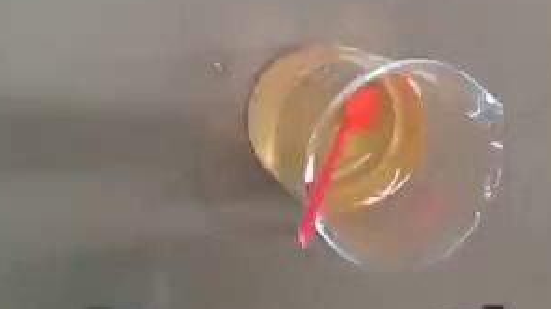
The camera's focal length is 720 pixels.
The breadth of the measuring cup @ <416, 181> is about 74 mm.
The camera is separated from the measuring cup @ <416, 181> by 307 mm.
